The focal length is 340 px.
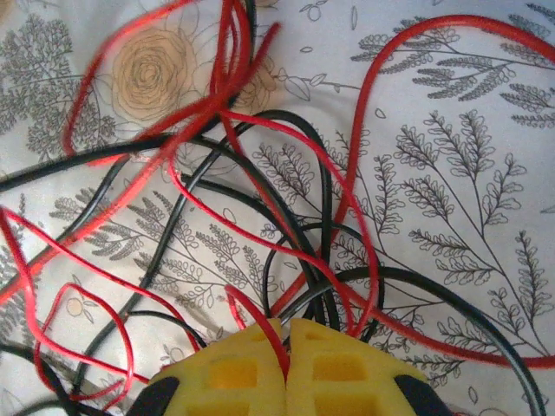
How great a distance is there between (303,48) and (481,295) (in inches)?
4.02

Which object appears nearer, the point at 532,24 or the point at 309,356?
the point at 309,356

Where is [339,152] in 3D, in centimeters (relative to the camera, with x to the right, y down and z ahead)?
(2.1, -1.9, 11.7)

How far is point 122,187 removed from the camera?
0.140m

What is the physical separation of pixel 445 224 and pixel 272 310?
6.5 cm

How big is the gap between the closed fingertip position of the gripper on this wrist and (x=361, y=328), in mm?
29

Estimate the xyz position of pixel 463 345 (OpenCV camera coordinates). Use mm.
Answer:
(57, 43, 104)

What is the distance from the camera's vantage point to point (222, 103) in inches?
4.72

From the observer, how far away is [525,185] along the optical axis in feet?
0.334

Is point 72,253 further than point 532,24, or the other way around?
point 72,253

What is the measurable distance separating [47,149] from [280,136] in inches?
4.32

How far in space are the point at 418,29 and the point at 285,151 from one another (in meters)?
0.060

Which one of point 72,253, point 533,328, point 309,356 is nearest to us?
point 309,356

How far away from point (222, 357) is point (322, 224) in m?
0.059

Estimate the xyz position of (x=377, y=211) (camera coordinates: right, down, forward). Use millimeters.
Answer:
(33, 1, 113)

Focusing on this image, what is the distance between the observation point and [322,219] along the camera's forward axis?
116mm

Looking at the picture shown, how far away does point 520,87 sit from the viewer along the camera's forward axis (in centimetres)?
10.3

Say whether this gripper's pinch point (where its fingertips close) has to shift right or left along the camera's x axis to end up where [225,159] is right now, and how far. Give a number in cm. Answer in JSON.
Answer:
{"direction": "left", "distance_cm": 2.2}

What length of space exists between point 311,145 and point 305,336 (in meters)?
0.062

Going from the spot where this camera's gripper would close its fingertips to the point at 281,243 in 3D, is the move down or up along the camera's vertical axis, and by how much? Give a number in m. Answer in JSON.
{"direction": "up", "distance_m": 0.023}

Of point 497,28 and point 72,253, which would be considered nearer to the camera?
point 497,28

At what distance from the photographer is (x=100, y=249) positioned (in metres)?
0.142

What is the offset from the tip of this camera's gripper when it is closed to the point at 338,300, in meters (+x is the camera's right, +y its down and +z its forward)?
(0.019, -0.004, 0.021)

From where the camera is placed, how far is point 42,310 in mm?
148

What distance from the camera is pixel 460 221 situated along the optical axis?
10.6 cm

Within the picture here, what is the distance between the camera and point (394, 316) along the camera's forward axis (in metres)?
0.110

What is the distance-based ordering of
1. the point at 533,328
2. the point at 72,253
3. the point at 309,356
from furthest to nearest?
the point at 72,253 → the point at 533,328 → the point at 309,356
